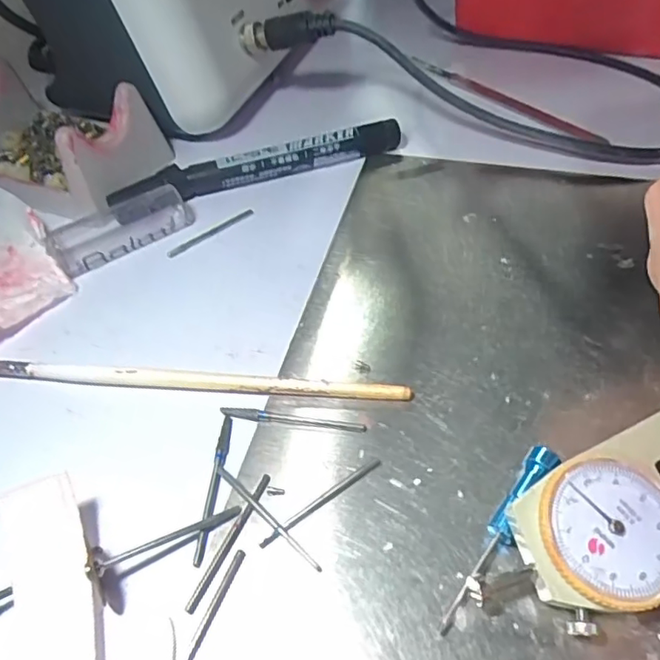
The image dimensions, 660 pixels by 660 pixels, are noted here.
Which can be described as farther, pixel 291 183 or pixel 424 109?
pixel 424 109

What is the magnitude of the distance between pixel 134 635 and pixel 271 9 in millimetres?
316

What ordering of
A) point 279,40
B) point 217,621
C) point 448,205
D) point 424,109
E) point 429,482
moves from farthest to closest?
point 424,109 > point 279,40 > point 448,205 > point 429,482 > point 217,621

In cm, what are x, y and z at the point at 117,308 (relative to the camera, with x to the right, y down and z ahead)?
(-8.7, -0.9, 23.9)

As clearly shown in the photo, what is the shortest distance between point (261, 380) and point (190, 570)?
0.211ft

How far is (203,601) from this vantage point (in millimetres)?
162

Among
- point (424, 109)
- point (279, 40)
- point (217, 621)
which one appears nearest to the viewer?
point (217, 621)

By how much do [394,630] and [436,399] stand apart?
75mm

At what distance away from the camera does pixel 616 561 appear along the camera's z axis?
0.148 metres

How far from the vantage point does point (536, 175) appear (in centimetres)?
27.9

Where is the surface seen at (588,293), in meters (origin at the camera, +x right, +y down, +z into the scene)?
(0.101, -0.014, 0.228)

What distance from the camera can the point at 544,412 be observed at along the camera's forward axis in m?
0.193

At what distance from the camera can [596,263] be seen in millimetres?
239

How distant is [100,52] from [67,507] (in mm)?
224

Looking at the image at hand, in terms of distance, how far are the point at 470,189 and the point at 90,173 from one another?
174mm

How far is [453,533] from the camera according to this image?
16.9cm

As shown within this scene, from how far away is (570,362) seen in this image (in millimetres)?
205

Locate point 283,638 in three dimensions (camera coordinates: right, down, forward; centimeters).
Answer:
(-1.2, 8.1, 15.4)

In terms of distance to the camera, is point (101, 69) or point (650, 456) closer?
point (650, 456)

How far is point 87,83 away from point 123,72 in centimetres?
2.9

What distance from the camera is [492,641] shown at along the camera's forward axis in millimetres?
150

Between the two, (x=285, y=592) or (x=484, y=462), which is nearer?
(x=285, y=592)

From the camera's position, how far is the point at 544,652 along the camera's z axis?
0.148 metres
